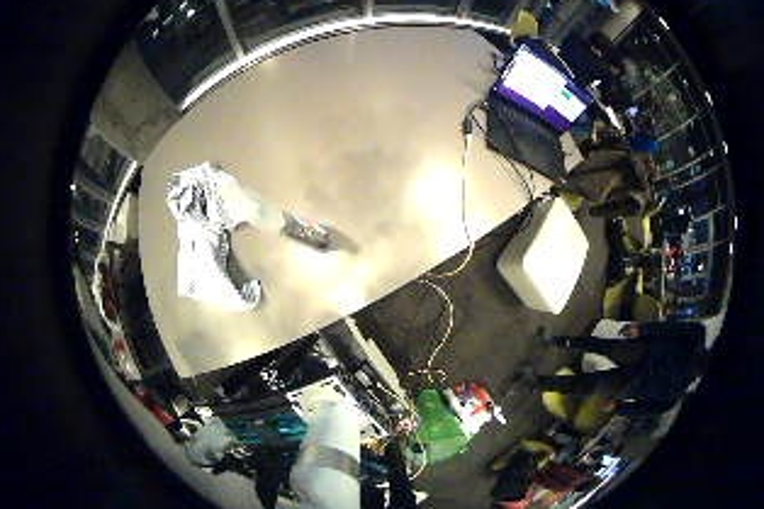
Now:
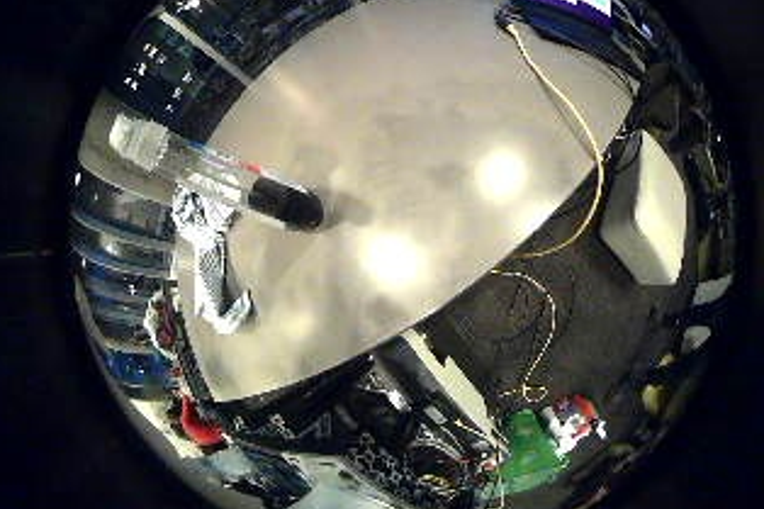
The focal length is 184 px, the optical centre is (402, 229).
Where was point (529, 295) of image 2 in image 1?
[434, 299]
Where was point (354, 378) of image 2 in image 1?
[308, 346]
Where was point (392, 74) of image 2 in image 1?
[380, 157]
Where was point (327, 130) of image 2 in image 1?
[332, 184]
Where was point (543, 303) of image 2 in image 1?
[444, 306]
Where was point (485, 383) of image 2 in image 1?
[397, 362]
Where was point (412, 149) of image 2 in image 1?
[382, 220]
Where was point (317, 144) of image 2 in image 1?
[324, 193]
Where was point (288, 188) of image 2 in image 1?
[322, 233]
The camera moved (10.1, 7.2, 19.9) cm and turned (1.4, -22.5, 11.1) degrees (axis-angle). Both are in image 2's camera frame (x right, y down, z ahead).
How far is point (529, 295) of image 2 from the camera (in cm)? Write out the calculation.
Same point in image 1: (434, 299)
Lens distortion: too large to triangulate
Depth ≈ 66.5 cm
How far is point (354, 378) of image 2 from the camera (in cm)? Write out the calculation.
Same point in image 1: (308, 346)
Lens distortion: too large to triangulate
Depth ≈ 36.5 cm
